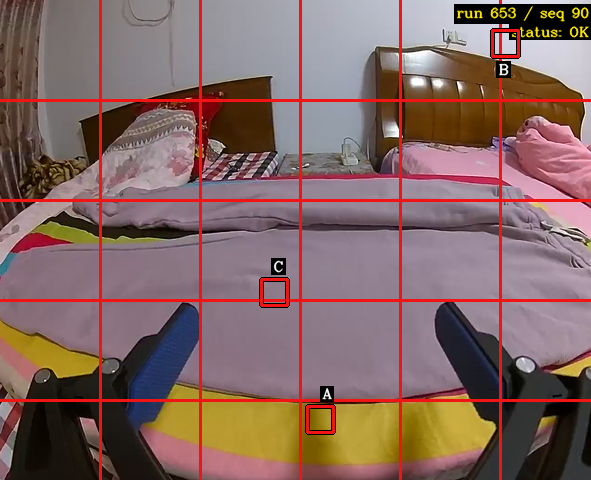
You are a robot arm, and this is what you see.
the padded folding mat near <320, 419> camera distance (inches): 6
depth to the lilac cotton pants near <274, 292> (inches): 10
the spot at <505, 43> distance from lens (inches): 45
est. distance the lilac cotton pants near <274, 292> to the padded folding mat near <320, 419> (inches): 5
